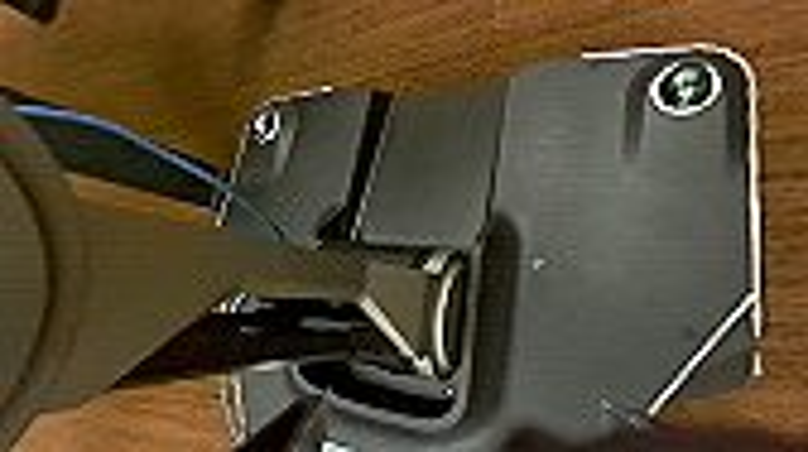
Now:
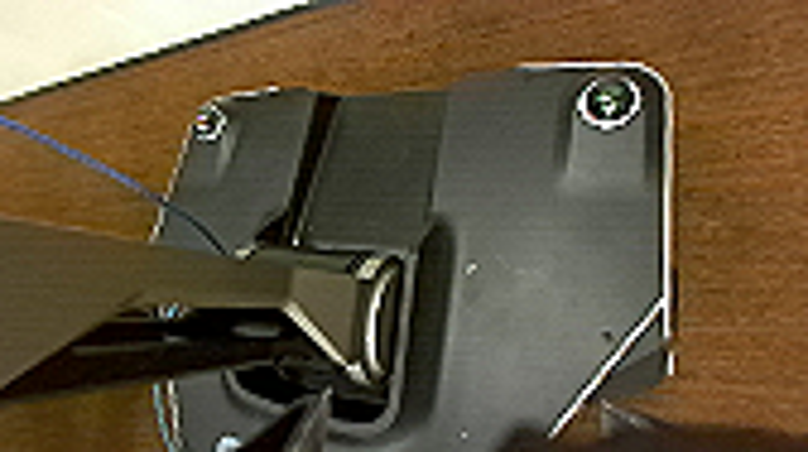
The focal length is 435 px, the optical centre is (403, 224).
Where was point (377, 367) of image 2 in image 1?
[445, 362]
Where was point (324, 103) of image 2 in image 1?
[378, 101]
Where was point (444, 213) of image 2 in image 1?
[507, 209]
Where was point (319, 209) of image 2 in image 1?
[377, 205]
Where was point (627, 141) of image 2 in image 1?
[706, 129]
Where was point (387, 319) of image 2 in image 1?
[454, 314]
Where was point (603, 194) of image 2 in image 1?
[680, 185]
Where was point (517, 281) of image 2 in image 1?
[587, 276]
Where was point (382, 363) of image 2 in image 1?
[449, 358]
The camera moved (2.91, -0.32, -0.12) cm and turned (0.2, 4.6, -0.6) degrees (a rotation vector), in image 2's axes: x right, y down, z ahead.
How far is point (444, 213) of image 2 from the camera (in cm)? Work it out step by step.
Match in image 1: (507, 209)
Lens distortion: small
With the camera's turn undone = (507, 209) rotated by (-0.2, -4.6, 0.6) degrees = (471, 212)
Parallax in x = 471 - 444 = 27 px
Pixels from centre = 471 - 403 = 68 px
Depth = (focal length * move right - pixels from centre * move ahead) / parallax = (435 * 2.91 - 68 * (-0.12)) / 27 = (1265.85 - (-8.16)) / 27 = 1274.01 / 27 = 47.2 cm
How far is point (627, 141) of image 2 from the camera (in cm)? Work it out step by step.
Match in image 1: (706, 129)
Lens distortion: small
With the camera's turn undone = (706, 129) rotated by (-0.2, -4.6, 0.6) degrees = (657, 138)
Parallax in x = 657 - 627 = 30 px
Pixels from centre = 657 - 403 = 254 px
Depth = (focal length * move right - pixels from centre * move ahead) / parallax = (435 * 2.91 - 254 * (-0.12)) / 30 = (1265.85 - (-30.48)) / 30 = 1296.33 / 30 = 43.2 cm
